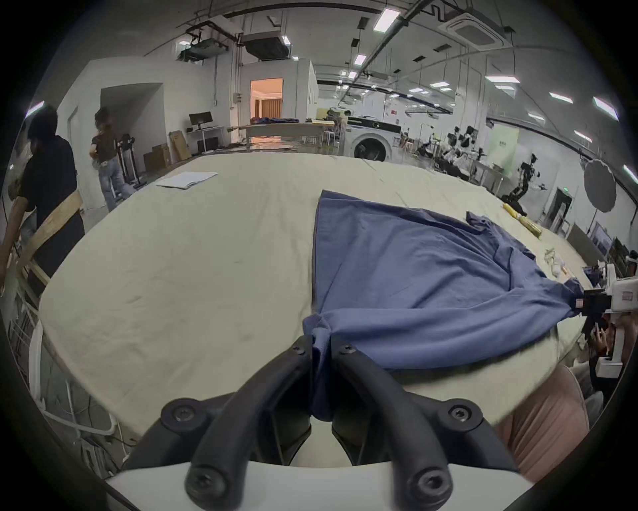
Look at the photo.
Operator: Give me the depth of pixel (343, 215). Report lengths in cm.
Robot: Looks like 36.6 centimeters.
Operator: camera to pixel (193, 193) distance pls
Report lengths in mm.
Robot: Around 431 millimeters.
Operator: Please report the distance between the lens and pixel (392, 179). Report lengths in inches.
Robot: Somewhere near 25.5 inches.
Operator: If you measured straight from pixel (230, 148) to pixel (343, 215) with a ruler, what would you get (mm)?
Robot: Around 6293 millimeters.
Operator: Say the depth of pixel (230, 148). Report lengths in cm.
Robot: 488.9 centimeters.
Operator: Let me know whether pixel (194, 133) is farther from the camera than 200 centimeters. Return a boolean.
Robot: True
